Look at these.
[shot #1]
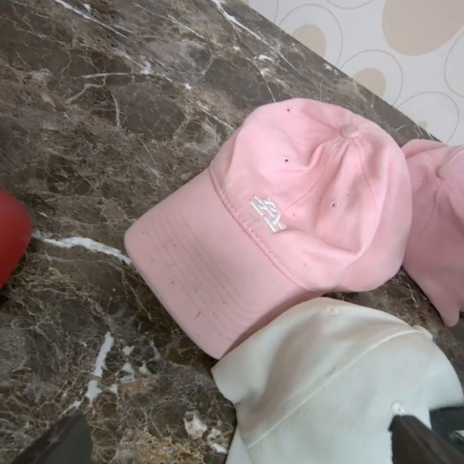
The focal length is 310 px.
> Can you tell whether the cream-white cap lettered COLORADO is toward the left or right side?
right
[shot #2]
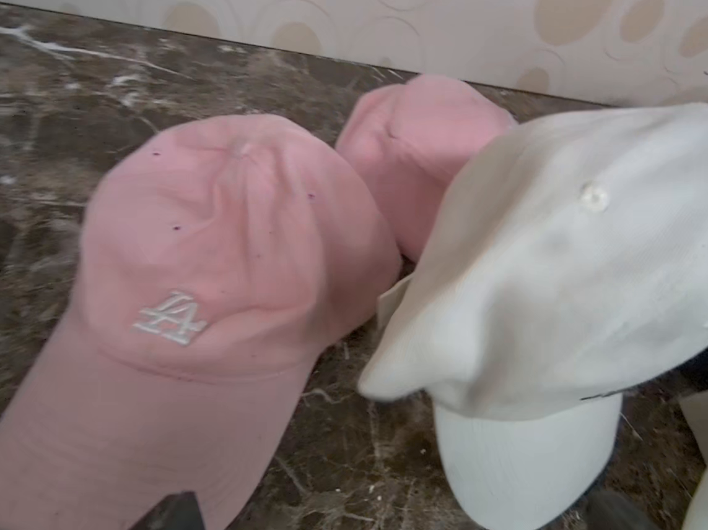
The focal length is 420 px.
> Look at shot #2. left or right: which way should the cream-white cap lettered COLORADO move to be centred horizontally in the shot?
left
